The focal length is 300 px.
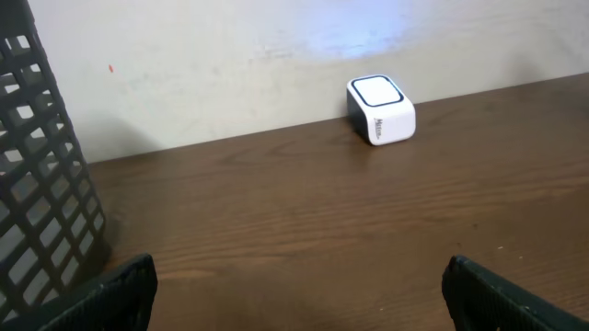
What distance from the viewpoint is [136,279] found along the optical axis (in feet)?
0.28

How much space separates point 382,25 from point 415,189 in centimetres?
35.0

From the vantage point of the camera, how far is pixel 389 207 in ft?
1.25

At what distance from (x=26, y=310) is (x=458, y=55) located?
76.8cm

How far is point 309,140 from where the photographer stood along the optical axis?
0.57 meters

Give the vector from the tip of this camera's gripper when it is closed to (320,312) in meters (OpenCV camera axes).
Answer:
(0.023, 0.100, 0.176)

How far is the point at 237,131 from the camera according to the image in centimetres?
62.8

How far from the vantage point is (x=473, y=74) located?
660 millimetres

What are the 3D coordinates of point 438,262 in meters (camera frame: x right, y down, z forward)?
(0.144, 0.098, 0.302)

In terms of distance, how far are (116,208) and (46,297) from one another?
0.23 metres

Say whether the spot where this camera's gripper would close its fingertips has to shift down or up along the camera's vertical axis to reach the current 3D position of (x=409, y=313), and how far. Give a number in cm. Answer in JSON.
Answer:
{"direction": "down", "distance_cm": 9.5}

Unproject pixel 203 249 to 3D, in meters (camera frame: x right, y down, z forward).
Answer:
(-0.111, 0.100, 0.358)

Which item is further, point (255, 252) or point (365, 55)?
point (365, 55)

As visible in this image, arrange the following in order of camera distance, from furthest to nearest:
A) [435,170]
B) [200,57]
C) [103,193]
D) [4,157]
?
[200,57] → [103,193] → [435,170] → [4,157]

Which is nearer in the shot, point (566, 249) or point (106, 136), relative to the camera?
point (566, 249)

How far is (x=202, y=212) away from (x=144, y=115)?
0.917ft

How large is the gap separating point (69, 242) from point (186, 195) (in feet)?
0.63

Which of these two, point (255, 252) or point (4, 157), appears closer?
point (4, 157)

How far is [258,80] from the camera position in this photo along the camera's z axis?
1.917ft

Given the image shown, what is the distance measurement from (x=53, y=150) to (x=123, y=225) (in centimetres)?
17.1

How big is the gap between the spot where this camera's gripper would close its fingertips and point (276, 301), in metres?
0.22

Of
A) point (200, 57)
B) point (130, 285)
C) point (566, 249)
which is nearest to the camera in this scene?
point (130, 285)

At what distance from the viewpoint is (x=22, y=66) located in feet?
0.81

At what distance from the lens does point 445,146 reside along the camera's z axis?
0.49 m

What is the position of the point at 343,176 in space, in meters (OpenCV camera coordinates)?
(0.071, 0.016, 0.453)

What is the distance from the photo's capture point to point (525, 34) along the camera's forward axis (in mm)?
638

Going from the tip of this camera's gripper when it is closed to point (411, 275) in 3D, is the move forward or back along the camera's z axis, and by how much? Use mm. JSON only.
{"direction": "forward", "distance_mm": 198}
